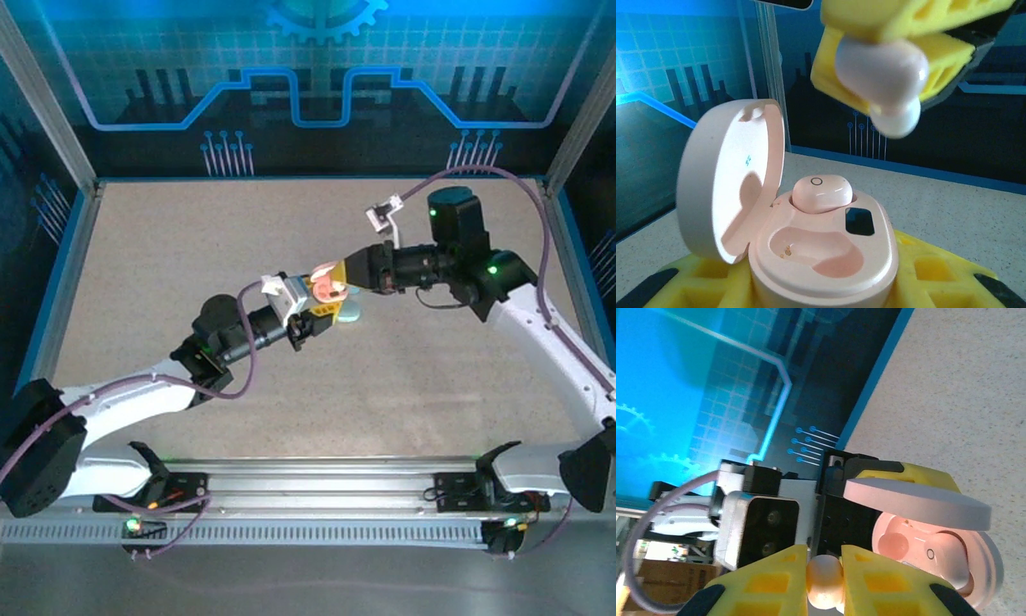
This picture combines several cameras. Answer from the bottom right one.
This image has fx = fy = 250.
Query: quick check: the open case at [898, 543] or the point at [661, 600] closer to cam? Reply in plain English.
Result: The open case at [898, 543] is the nearer one.
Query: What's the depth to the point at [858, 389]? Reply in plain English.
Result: About 75.6 cm from the camera.
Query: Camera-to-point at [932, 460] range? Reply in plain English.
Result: Around 45.8 cm.
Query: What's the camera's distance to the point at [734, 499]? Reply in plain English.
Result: I'd say 13.5 cm.
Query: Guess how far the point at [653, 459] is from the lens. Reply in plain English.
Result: 67.5 cm, roughly.
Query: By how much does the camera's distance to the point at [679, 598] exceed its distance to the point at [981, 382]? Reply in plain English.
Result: That's about 128.0 cm.
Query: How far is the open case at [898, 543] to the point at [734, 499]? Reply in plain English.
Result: It comes to 8.8 cm.
